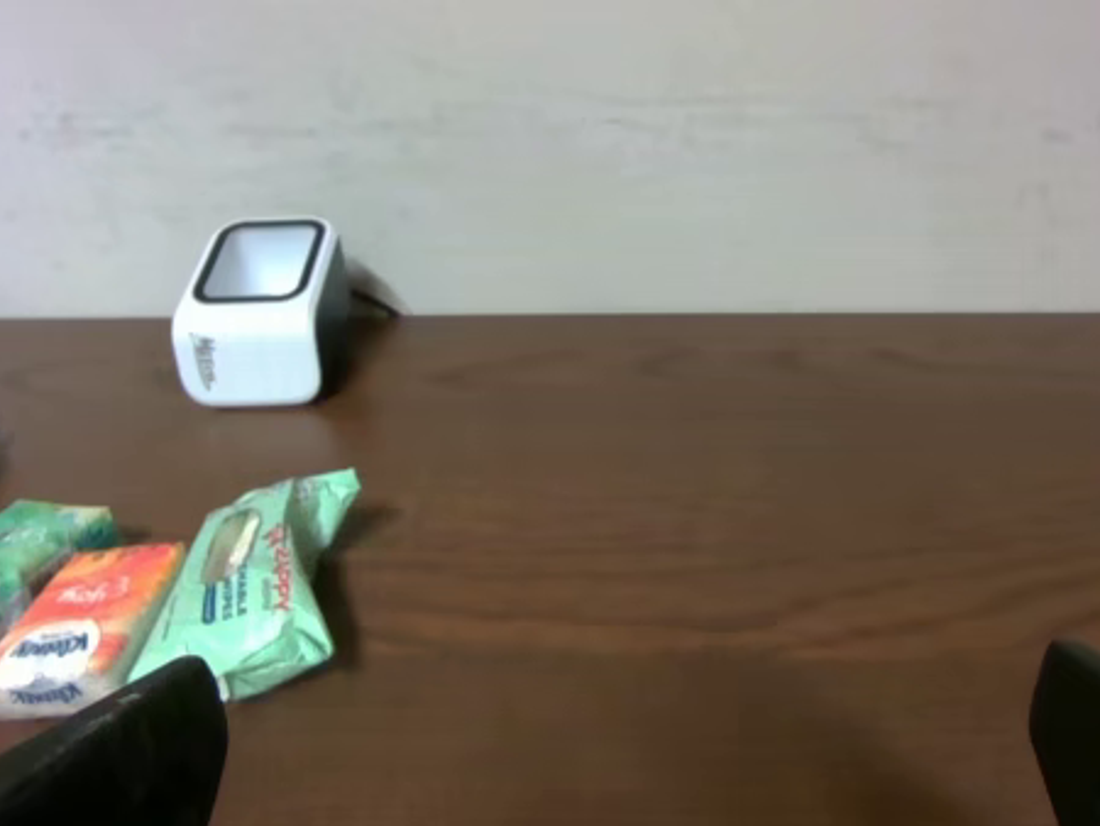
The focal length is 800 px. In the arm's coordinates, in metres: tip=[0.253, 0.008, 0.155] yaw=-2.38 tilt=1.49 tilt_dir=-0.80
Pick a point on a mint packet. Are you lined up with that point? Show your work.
Mint packet: pixel (243, 614)
Where the gripper would land, going straight down: below the image
Gap right in the image ≈ -0.143 m
Gap up in the image ≈ 0.156 m
Image right, in the arm's axes = (cos(yaw), sin(yaw)) = (cos(-2.38), sin(-2.38)) = (-0.724, -0.690)
Image up, in the arm's axes = (-sin(yaw), cos(yaw)) = (0.690, -0.724)
Move = gap right * image right + gap up * image up = -0.143 * (-0.724, -0.690) + 0.156 * (0.690, -0.724) = (0.211, -0.014) m
New position = tip + move = (0.253, 0.008) + (0.211, -0.014) = (0.464, -0.006) m
Distance to move = sqrt(0.211^2 + (-0.014)^2) = 0.211 m
Lined up (within 0.02 m)? 0.211 >= 0.02, so no
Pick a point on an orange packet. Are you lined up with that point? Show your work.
Orange packet: pixel (59, 663)
Where the gripper would land, going straight down: below the image
Gap right in the image ≈ -0.204 m
Gap up in the image ≈ 0.138 m
Image right, in the arm's axes = (cos(yaw), sin(yaw)) = (cos(-2.38), sin(-2.38)) = (-0.724, -0.690)
Image up, in the arm's axes = (-sin(yaw), cos(yaw)) = (0.690, -0.724)
Move = gap right * image right + gap up * image up = -0.204 * (-0.724, -0.690) + 0.138 * (0.690, -0.724) = (0.243, 0.041) m
New position = tip + move = (0.253, 0.008) + (0.243, 0.041) = (0.496, 0.049) m
Distance to move = sqrt(0.243^2 + 0.041^2) = 0.246 m
Lined up (within 0.02 m)? 0.246 >= 0.02, so no
